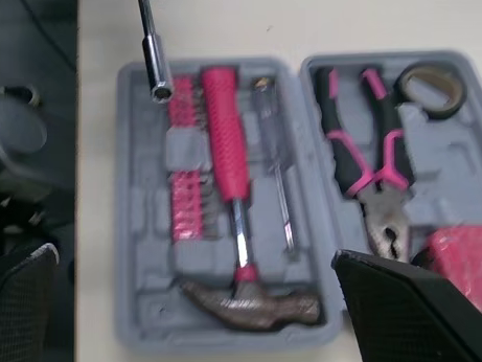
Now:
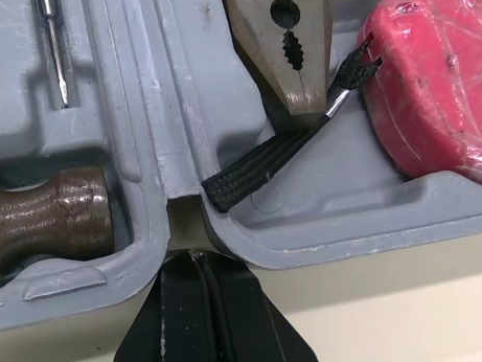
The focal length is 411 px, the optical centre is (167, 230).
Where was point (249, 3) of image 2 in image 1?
[374, 228]
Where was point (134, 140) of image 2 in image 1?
[328, 283]
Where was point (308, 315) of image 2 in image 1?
out of view
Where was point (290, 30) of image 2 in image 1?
[393, 242]
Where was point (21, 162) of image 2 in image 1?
[276, 284]
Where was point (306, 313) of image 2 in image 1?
out of view
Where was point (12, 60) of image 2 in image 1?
[277, 243]
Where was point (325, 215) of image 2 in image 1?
hidden
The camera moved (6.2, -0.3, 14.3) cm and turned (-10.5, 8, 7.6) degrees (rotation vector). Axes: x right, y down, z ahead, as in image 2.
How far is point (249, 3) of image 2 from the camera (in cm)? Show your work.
In image 1: (374, 228)
Lens distortion: small
Without the rotation = (374, 228) rotated by (10.5, -8, -7.6) degrees = (303, 131)
Parallax in y = 131 - 3 = 128 px
Pixels from centre = 131 - 230 = -99 px
Depth = (focal length · move down - pixels from centre · move ahead) / parallax = (411 · (-0.3) - (-99) · 14.3) / 128 = (-123.3 - (-1415.7)) / 128 = 1292.4 / 128 = 10.1 cm
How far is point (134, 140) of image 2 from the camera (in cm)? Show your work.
In image 1: (328, 283)
Lens distortion: small
Without the rotation = (328, 283) rotated by (10.5, -8, -7.6) degrees = (265, 190)
Parallax in x = 265 - 134 = 131 px
Pixels from centre = 265 - 167 = 98 px
Depth = (focal length · move right - pixels from centre · move ahead) / parallax = (411 · 6.2 - 98 · 14.3) / 131 = (2548.2 - 1401.4) / 131 = 1146.8 / 131 = 8.8 cm
